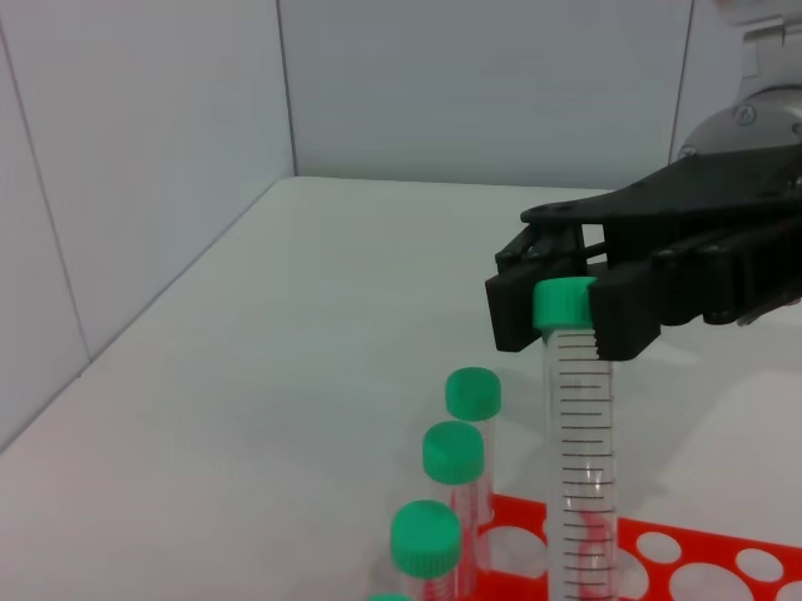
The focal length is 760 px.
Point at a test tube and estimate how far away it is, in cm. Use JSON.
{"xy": [424, 531], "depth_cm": 22.3}
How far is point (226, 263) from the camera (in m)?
0.64
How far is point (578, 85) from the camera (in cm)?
72.0
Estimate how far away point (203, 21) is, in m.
0.60
